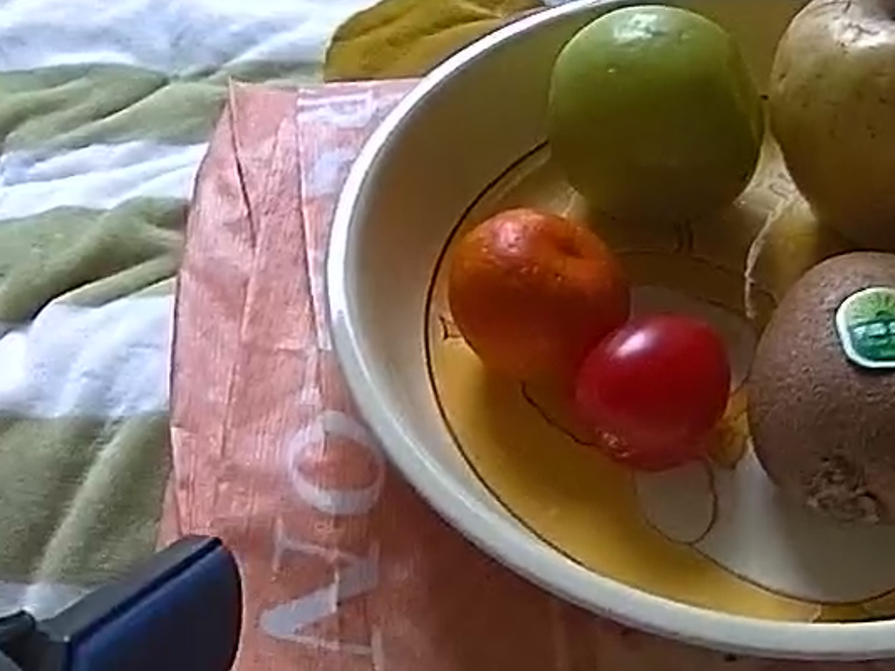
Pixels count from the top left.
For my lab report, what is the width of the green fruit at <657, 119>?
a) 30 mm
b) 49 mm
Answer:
b
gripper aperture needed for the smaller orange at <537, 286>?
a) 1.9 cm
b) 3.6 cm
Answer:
b
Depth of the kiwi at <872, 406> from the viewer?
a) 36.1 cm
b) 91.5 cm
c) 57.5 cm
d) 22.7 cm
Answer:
d
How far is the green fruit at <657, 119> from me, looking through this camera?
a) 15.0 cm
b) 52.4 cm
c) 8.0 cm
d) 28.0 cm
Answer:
d
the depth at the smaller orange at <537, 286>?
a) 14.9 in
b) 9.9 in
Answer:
b
